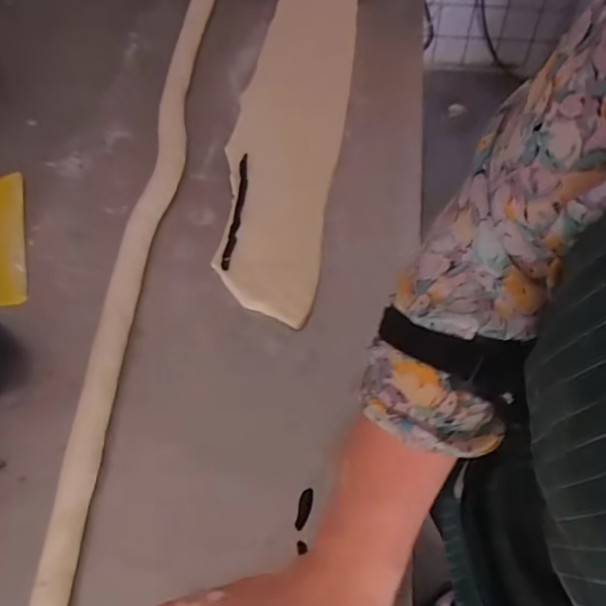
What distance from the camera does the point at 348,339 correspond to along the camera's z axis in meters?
0.480

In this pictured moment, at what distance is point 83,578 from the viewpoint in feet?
1.257

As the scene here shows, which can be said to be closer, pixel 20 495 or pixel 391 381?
pixel 391 381

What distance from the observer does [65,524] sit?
39.2 cm

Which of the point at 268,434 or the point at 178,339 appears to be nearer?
the point at 268,434

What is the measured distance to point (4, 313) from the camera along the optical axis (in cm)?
52.2

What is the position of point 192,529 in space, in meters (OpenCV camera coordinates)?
(-0.081, 0.165, 0.403)

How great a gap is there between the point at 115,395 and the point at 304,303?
17.6 centimetres

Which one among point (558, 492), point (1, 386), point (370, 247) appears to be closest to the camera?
point (558, 492)

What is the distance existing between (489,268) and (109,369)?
320 mm

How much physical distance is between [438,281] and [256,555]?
9.44 inches

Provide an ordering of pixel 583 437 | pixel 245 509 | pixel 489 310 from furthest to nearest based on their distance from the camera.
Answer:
pixel 245 509
pixel 489 310
pixel 583 437

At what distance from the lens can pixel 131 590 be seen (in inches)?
14.84

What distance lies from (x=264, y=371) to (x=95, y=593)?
0.201m

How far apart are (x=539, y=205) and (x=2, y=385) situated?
1.450 feet

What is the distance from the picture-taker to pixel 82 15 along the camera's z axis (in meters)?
0.790

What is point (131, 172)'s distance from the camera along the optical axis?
62.9 cm

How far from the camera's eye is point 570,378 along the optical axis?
0.209 meters

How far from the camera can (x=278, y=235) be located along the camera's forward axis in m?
0.556

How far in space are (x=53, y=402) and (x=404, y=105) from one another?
502mm

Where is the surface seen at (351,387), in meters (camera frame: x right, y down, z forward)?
(0.038, 0.068, 0.446)

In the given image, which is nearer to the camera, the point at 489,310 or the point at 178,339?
the point at 489,310

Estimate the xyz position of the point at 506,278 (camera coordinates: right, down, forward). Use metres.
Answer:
(0.095, -0.011, 0.268)
